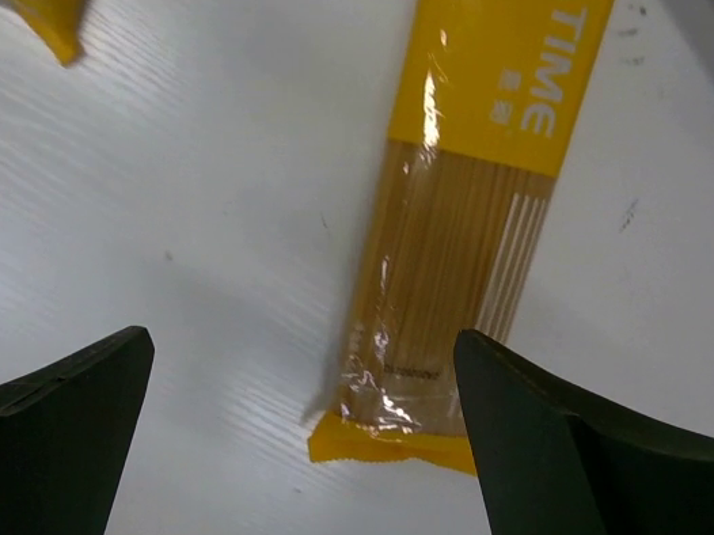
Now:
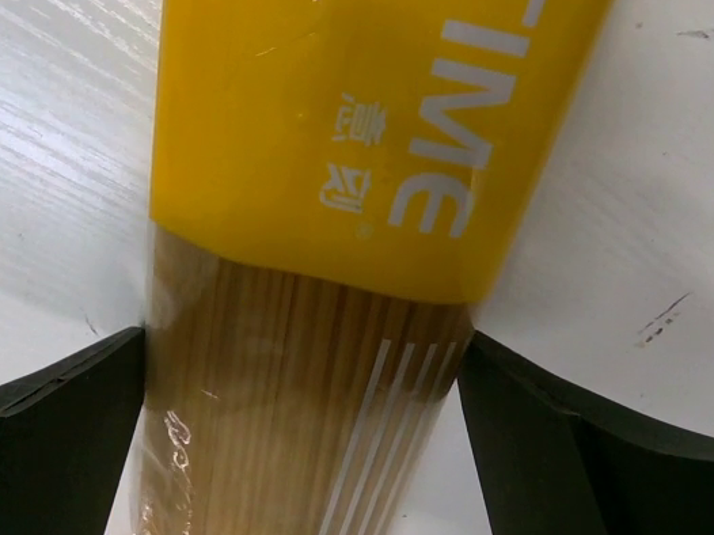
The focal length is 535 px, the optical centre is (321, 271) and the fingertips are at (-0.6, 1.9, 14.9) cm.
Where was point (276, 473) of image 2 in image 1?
[451, 294]
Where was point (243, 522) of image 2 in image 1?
[426, 336]
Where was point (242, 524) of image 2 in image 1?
[425, 338]
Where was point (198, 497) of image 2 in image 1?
[400, 318]
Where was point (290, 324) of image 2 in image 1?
[469, 187]
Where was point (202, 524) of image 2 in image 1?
[399, 340]
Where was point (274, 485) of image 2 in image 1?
[449, 301]
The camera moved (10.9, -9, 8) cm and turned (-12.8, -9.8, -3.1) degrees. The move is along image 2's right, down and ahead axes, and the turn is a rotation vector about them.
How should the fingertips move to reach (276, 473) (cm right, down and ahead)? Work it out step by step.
In image 1: (451, 294)
Lens distortion: small
Without the rotation = (451, 294) rotated by (12.8, 9.8, 3.1) degrees = (558, 181)
Disparity in y = 181 − 473 = -292 px
Pixels from centre = 181 − 271 = -90 px
Depth = (focal length × move down − pixels from centre × move ahead) / disparity = (535 × (-9) − (-90) × 8) / (-292) = (-4815 − (-720)) / (-292) = -4095 / (-292) = 14.0 cm
Right of the camera = (x − centre x) × depth / focal length = (276 − 321) × 14.0 / 535 = -1.2 cm
Down from the camera = (y − centre y) × depth / focal length = (473 − 271) × 14.0 / 535 = 5.3 cm
Offset = (right, down, depth) − fingertips = (-1.2, 5.3, 14.0) − (-0.6, 1.9, 14.9) = (-0.6, 3.4, -0.9) cm
If I closed now, would that point be between the fingertips? maybe
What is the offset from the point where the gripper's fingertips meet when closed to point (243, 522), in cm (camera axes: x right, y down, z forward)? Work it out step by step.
In image 1: (426, 336)
Lens distortion: small
Without the rotation = (426, 336) rotated by (12.8, 9.8, 3.1) degrees = (524, 224)
Disparity in y = 224 − 522 = -298 px
Pixels from centre = 224 − 271 = -47 px
Depth = (focal length × move down − pixels from centre × move ahead) / disparity = (535 × (-9) − (-47) × 8) / (-298) = (-4815 − (-376)) / (-298) = -4439 / (-298) = 14.9 cm
Right of the camera = (x − centre x) × depth / focal length = (243 − 321) × 14.9 / 535 = -2.2 cm
Down from the camera = (y − centre y) × depth / focal length = (522 − 271) × 14.9 / 535 = 7.0 cm
Offset = (right, down, depth) − fingertips = (-2.2, 7.0, 14.9) − (-0.6, 1.9, 14.9) = (-1.6, 5.1, 0.0) cm
If I closed now, would that point be between the fingertips? no
